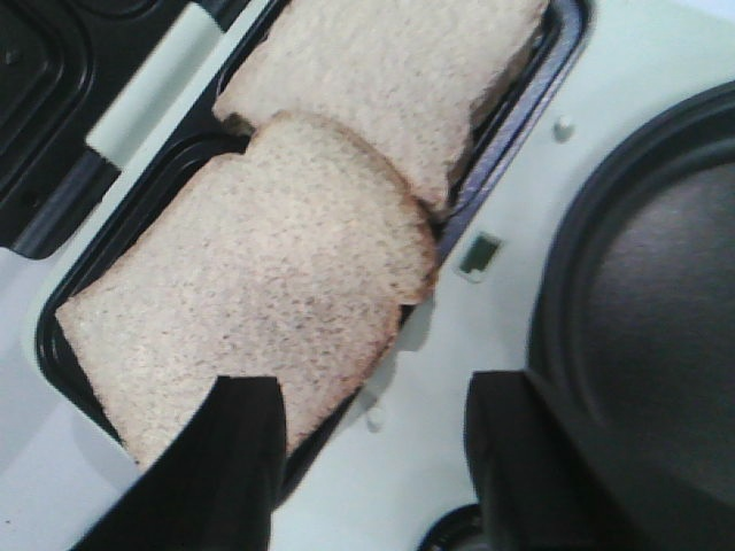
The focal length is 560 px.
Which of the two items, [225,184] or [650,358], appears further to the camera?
[225,184]

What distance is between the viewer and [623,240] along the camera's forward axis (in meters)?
0.194

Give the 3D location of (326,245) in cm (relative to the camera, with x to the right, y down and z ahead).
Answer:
(-1.5, -0.6, 19.2)

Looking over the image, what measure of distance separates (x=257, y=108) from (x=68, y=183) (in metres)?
0.095

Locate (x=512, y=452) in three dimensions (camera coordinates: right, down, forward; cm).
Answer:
(2.2, 3.0, 8.8)

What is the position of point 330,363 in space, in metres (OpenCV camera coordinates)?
(-0.014, 0.033, 0.186)

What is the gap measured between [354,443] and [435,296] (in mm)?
58

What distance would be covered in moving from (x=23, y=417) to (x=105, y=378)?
12.4 cm

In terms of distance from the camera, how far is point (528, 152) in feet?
0.677

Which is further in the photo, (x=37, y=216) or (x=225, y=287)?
(x=37, y=216)

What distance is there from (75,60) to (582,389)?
0.763 ft

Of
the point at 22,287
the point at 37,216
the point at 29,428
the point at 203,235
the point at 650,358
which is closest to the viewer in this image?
the point at 650,358

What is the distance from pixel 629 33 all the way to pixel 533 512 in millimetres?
192

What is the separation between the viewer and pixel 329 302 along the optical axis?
189 millimetres

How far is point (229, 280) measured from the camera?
0.198m

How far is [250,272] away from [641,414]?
5.34 inches

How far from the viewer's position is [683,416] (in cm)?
17.5

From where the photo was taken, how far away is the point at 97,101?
24.1 centimetres

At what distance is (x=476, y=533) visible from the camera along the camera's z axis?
6.78 inches

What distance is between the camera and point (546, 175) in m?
0.202

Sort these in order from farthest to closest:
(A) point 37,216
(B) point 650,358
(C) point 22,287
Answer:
1. (C) point 22,287
2. (A) point 37,216
3. (B) point 650,358

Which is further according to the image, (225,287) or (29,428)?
(29,428)

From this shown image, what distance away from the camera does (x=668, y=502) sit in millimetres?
68
